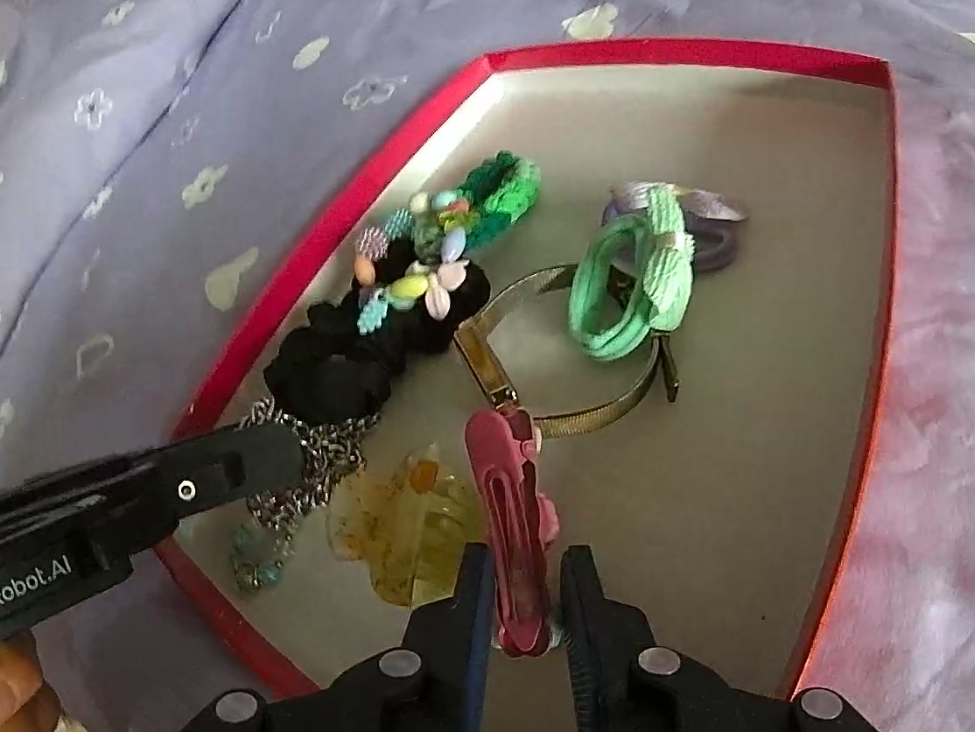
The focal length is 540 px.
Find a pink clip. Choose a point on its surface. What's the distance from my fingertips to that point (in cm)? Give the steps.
Where the fingertips would meet: at (526, 568), depth ≈ 12.9 cm
Pink clip: at (502, 441), depth ≈ 12.6 cm
Forward = object depth − fingertip depth = 12.6 − 12.9 = -0.3 cm
Right of the fingertips ≈ -0.6 cm
Down from the fingertips ≈ -3.2 cm
Total distance = √(forward² + right² + down²) = √((-0.3)² + (-0.6)² + (-3.2)²) = 3.3 cm
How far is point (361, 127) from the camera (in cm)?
27.0
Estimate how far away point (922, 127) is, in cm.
15.6
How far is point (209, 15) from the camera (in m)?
0.417
